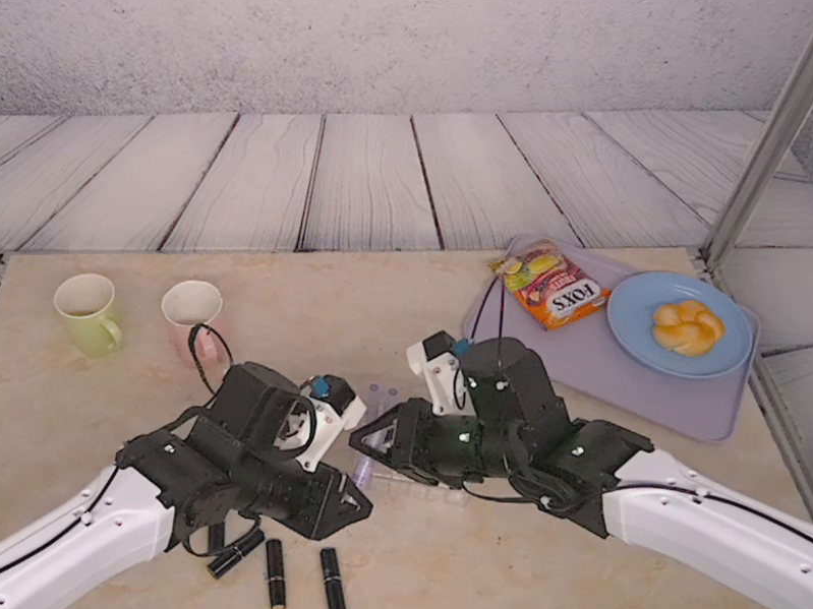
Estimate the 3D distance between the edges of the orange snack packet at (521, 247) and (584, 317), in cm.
14.5
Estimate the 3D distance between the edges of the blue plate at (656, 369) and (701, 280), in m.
0.188
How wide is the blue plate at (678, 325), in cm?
19.7
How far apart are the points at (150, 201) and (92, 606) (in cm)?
60.2
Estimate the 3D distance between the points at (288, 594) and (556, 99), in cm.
73.7
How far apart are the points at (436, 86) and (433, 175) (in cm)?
15.2
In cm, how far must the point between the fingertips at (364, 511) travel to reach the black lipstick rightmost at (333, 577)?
14.7
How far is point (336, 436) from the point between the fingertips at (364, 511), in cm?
10.6
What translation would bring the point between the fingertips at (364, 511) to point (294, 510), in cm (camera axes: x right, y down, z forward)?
-7.0, -2.2, -8.1
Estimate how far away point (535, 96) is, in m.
1.056
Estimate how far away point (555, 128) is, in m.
1.093
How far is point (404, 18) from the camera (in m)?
0.973
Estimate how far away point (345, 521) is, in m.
0.742
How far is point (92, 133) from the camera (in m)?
1.104
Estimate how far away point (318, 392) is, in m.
0.734
